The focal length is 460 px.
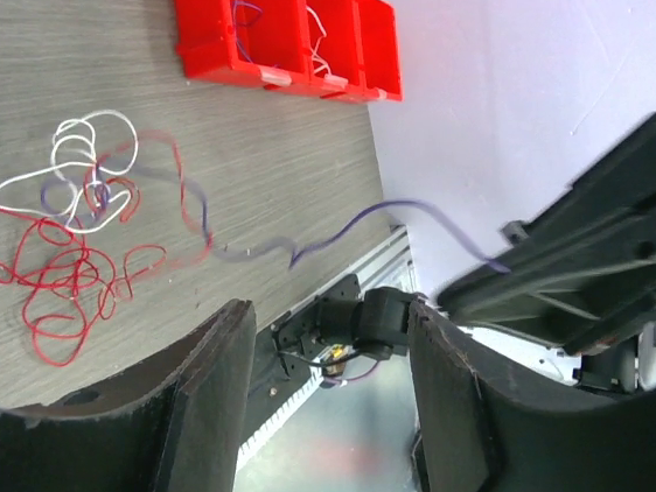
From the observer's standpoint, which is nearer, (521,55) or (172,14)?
(172,14)

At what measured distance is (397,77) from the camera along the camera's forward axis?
70.1 cm

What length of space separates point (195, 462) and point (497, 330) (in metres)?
0.15

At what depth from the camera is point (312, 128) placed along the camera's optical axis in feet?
2.13

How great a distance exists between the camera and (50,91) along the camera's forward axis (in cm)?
36.8

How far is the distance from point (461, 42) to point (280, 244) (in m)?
0.44

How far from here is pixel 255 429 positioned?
541mm

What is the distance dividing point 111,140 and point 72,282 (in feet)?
0.42

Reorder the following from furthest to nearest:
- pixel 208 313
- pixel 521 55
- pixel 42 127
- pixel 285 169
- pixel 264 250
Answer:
pixel 521 55 > pixel 285 169 > pixel 264 250 > pixel 208 313 > pixel 42 127

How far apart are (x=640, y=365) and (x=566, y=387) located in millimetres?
473

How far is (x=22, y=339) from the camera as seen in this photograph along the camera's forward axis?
0.35 metres

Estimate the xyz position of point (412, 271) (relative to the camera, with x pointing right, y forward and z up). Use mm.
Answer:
(168, 906, -50)

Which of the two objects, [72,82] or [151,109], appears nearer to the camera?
[72,82]

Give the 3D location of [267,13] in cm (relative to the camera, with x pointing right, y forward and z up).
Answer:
(-6.8, 52.4, 26.5)

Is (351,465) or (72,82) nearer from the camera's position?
(72,82)

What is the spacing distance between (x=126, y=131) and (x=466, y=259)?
24.57 inches

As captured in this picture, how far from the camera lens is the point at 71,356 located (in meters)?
0.38

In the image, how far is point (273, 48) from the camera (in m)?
0.53

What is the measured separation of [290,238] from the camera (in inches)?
23.86

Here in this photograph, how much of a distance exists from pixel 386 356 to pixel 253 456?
0.647ft

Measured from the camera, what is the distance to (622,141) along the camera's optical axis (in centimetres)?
19.1

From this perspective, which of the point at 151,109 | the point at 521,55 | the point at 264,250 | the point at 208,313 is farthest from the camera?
the point at 521,55

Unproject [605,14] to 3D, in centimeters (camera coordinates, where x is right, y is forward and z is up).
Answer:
(37.8, 61.2, 31.6)
